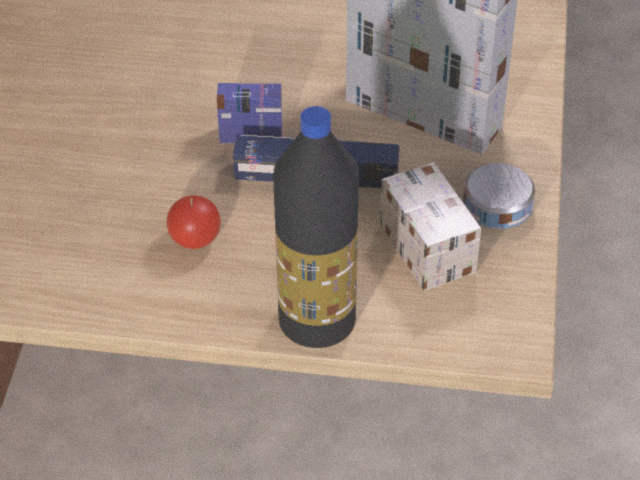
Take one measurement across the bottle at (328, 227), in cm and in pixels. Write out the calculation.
Actual size ≈ 8.5 cm
Edge pixels: (275, 227), (357, 227)
Size in the image = 357 − 275 = 82 px
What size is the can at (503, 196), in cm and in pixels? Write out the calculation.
Actual size ≈ 8.4 cm
Edge pixels: (463, 196), (534, 196)
Size in the image = 534 − 463 = 71 px
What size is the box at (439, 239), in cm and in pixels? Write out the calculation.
Actual size ≈ 14.2 cm
Edge pixels: (397, 174), (463, 276)
Size in the image = √((463 − 397)² + (276 − 174)²) = 121 px
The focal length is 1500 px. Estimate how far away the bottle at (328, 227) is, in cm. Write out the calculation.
Depth = focal length × actual size / size in the image = 1500 × 8.5 / 82 = 155.5 cm
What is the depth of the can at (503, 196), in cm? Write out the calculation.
Depth = focal length × actual size / size in the image = 1500 × 8.4 / 71 = 177.5 cm
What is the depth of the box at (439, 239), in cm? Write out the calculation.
Depth = focal length × actual size / size in the image = 1500 × 14.2 / 121 = 176.0 cm
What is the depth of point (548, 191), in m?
1.834
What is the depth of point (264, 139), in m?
1.835
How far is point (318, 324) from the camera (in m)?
1.639
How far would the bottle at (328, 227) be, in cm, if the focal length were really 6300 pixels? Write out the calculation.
Depth = focal length × actual size / size in the image = 6300 × 8.5 / 82 = 653.0 cm
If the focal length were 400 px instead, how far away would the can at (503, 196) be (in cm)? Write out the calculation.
Depth = focal length × actual size / size in the image = 400 × 8.4 / 71 = 47.3 cm
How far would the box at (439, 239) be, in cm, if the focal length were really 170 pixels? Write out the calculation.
Depth = focal length × actual size / size in the image = 170 × 14.2 / 121 = 20.0 cm
